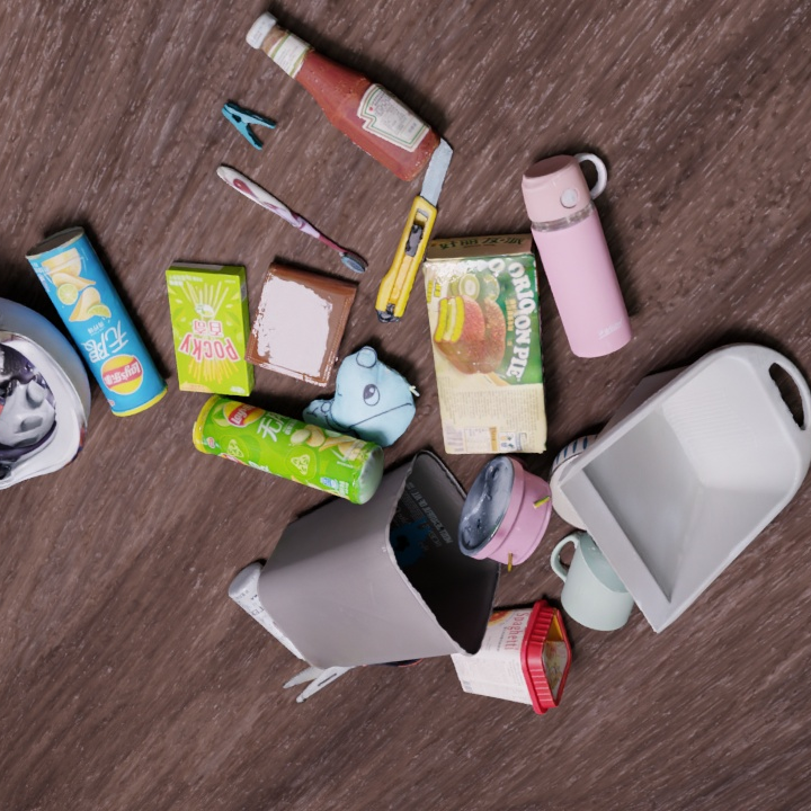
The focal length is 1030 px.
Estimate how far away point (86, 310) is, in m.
1.132
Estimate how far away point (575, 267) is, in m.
0.997
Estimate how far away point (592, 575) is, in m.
1.191
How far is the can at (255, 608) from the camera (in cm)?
137.2
